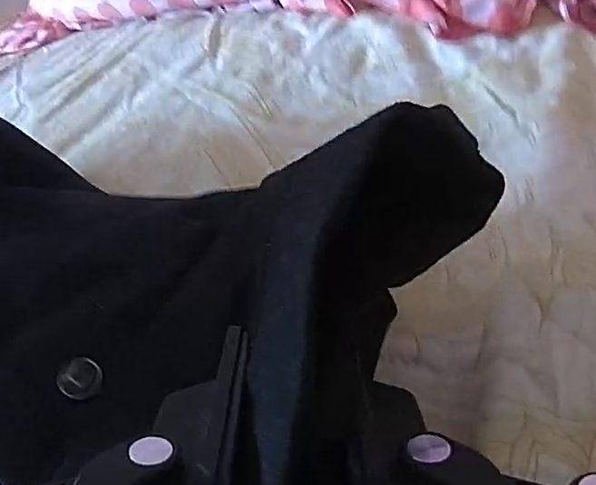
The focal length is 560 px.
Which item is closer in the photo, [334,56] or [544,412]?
[544,412]

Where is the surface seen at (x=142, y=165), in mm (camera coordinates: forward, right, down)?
(289, -83, -40)

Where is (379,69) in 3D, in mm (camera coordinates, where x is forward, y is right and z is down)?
(292, 45, -93)

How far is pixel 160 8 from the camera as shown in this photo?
1.406 ft

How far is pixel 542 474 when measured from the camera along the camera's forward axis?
0.132 meters

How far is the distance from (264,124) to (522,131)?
0.130m

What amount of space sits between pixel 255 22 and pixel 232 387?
337 millimetres

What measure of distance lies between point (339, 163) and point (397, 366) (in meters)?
0.083

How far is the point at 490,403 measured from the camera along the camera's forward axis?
0.153 meters

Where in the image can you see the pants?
(1, 301)

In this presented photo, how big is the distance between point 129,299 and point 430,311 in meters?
0.096

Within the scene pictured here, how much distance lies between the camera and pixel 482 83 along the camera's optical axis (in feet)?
0.853

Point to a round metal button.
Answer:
(80,376)

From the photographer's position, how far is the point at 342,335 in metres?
0.094

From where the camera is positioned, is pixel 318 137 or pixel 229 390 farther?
pixel 318 137

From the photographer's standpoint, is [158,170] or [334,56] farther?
[334,56]

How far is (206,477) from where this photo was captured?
7.5cm

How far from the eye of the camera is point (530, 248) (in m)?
0.187

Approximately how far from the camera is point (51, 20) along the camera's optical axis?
520 mm
